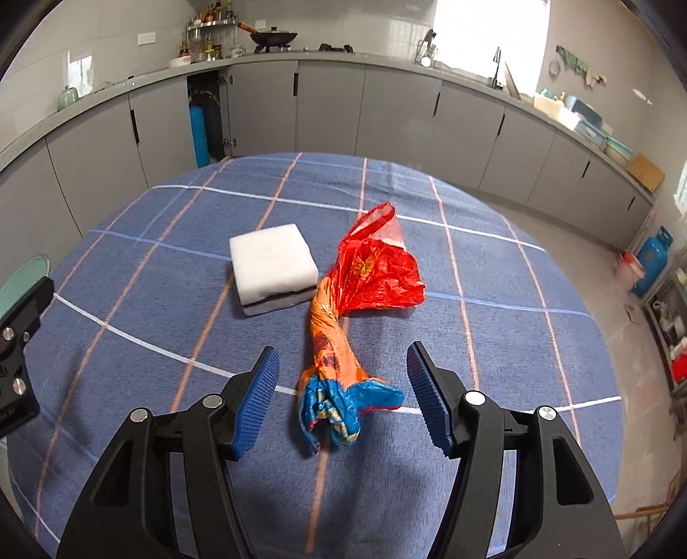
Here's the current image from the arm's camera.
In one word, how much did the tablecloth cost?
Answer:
Unknown
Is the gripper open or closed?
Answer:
The gripper is open.
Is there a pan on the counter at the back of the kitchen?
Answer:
Yes, a dark pan is on the back counter.
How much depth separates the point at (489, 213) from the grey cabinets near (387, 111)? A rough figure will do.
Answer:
1002 mm
